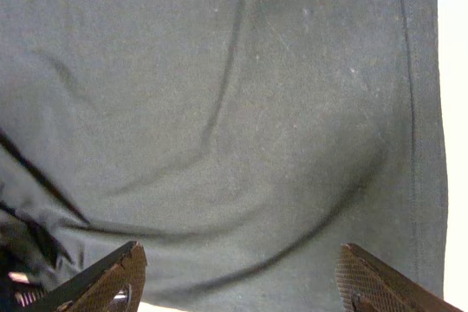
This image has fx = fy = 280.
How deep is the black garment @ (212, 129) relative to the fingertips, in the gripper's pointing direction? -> 0.179 meters ahead.
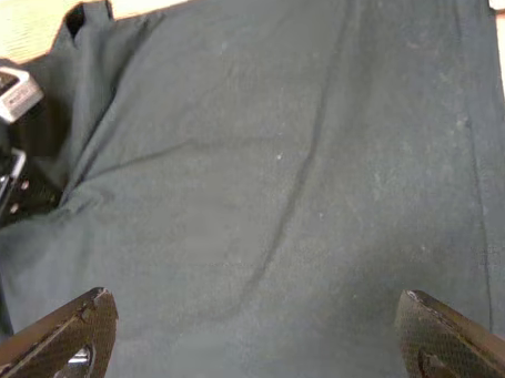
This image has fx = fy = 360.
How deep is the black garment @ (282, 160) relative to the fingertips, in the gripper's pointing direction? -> 0.206 meters ahead.
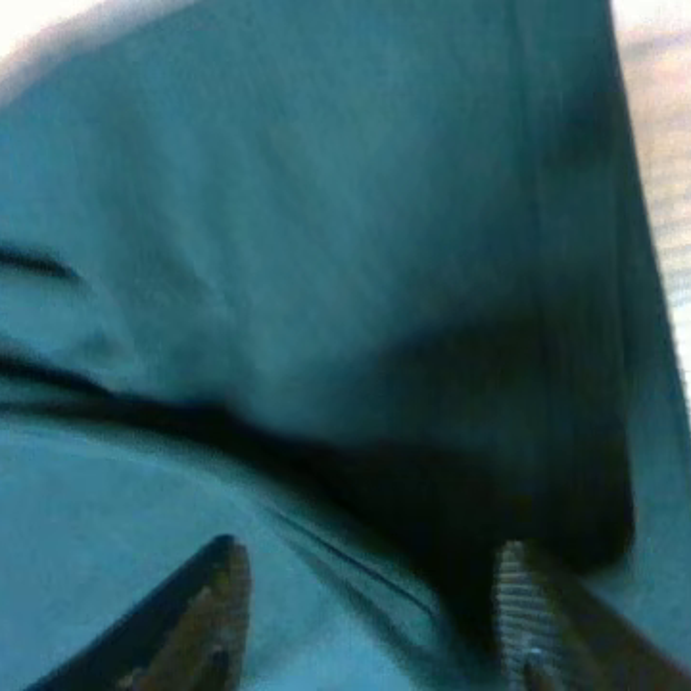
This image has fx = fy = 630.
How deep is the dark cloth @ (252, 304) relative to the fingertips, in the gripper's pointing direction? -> 0.087 meters ahead.
